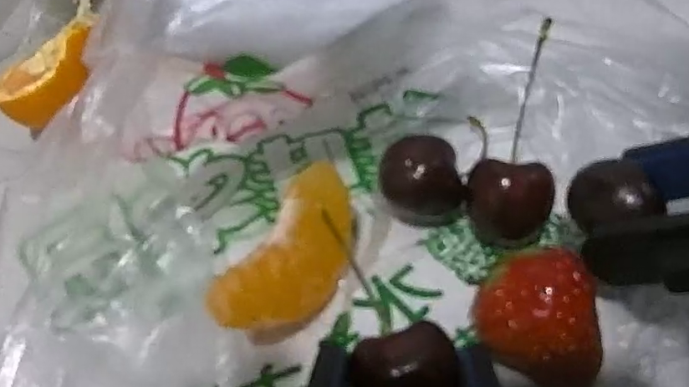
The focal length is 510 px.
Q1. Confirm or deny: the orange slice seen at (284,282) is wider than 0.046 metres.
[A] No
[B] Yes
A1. A

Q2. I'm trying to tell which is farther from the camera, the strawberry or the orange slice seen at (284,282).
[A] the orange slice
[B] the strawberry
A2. A

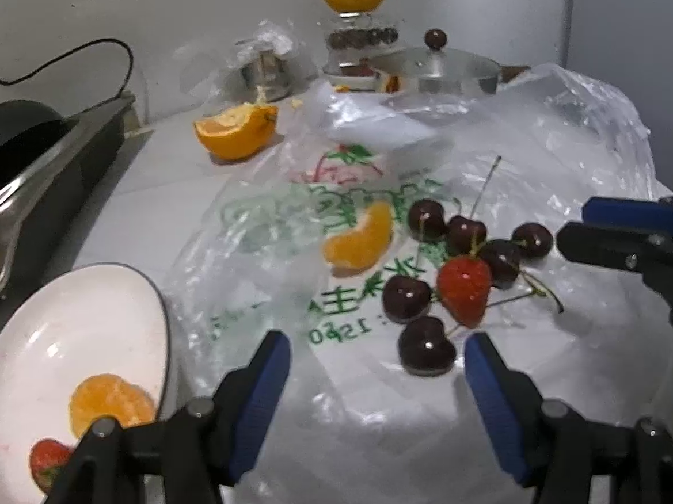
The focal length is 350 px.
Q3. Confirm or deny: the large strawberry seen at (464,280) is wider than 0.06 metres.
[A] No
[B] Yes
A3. A

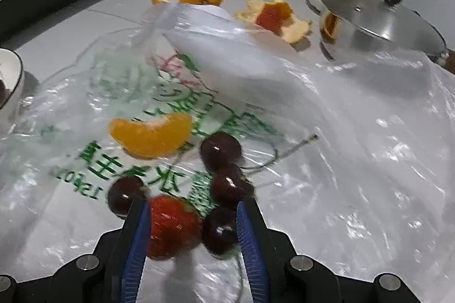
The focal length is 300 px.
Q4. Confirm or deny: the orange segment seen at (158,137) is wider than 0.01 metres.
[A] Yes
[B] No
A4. A

